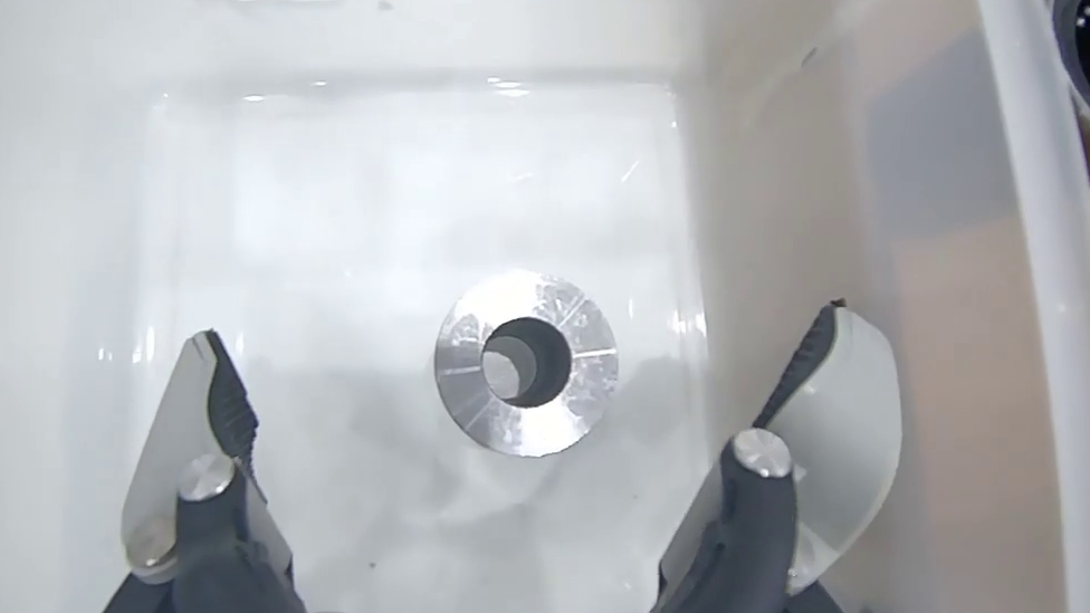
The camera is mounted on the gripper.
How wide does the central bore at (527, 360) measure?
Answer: 1.9 cm
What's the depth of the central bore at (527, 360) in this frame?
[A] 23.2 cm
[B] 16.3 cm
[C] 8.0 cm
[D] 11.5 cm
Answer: D
